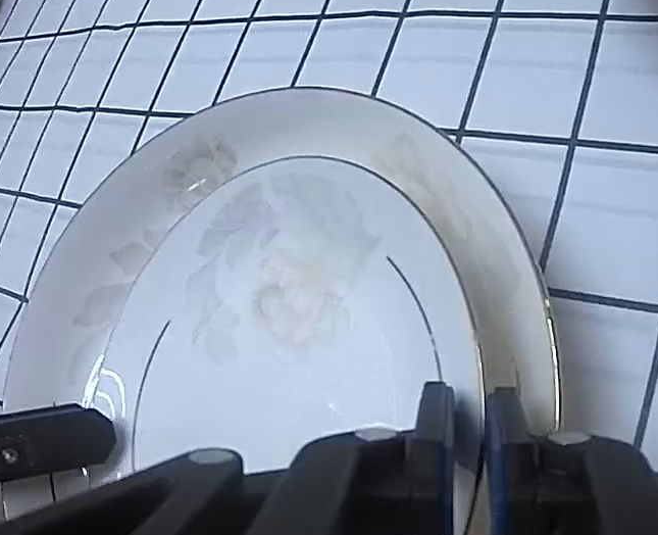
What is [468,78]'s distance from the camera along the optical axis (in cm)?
24.7

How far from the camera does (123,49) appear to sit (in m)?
0.359

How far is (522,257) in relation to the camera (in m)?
0.163

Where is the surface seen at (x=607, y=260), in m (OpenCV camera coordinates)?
(0.077, -0.001, 0.202)

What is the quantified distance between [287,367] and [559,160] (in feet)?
0.331

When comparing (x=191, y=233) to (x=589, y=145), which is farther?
(x=191, y=233)

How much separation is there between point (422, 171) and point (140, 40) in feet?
0.724

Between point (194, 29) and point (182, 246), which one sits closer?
point (182, 246)

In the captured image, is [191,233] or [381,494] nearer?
[381,494]

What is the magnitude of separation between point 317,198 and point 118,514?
0.132 meters

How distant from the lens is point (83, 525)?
0.081 metres

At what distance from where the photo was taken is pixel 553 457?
10.0 centimetres

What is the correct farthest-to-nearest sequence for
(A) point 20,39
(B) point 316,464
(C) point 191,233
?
(A) point 20,39
(C) point 191,233
(B) point 316,464

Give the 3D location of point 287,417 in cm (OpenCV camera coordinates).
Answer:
(-1.2, 4.0, 20.0)

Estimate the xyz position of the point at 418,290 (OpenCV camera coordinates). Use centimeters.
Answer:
(2.1, 0.5, 17.9)

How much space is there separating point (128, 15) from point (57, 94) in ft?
0.182

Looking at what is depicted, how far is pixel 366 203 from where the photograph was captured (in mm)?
195

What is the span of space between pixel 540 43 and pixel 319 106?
83mm

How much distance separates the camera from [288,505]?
0.082 metres

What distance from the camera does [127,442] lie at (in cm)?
23.4

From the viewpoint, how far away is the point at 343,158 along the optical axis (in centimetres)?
20.4

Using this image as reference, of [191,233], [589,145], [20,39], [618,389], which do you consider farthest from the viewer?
[20,39]

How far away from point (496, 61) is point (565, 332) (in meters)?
0.097
